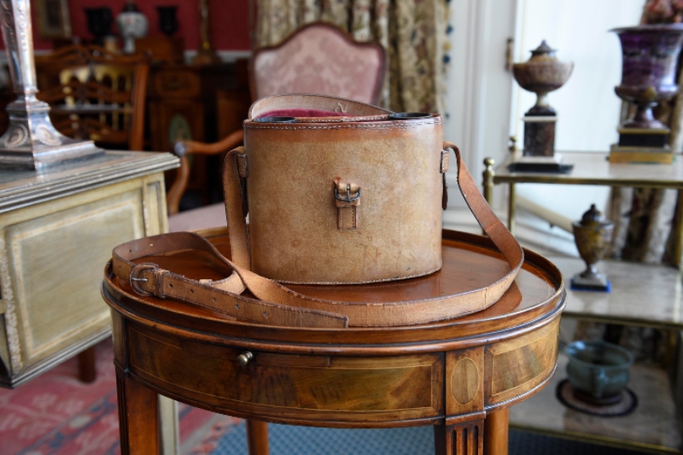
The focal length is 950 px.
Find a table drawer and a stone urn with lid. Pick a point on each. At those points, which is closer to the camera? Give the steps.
Table drawer: pixel (291, 382), depth ≈ 100.1 cm
Stone urn with lid: pixel (592, 248), depth ≈ 191.0 cm
Comparison: 100.1 < 191.0
Closer: table drawer
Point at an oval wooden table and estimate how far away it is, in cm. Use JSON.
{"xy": [345, 360], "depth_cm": 98.9}
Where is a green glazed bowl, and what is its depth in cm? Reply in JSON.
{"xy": [598, 368], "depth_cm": 194.9}
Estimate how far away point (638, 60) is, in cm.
188.8
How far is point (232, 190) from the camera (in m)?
1.185
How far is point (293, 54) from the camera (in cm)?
250.4
